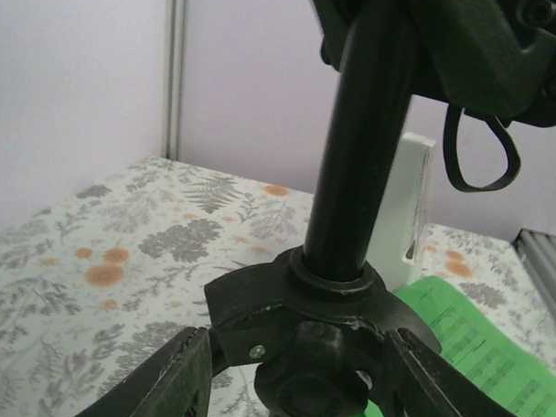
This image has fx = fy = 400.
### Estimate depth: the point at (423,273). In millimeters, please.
Depth: 558 mm.

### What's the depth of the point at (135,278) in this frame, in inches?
I'd estimate 18.1 in.

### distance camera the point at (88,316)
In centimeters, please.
Maybe 39.6 cm.

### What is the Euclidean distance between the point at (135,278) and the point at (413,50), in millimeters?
Around 435 mm.

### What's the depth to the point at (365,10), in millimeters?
The point at (365,10) sits about 88 mm away.

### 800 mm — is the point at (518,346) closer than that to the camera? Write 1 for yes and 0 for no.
1

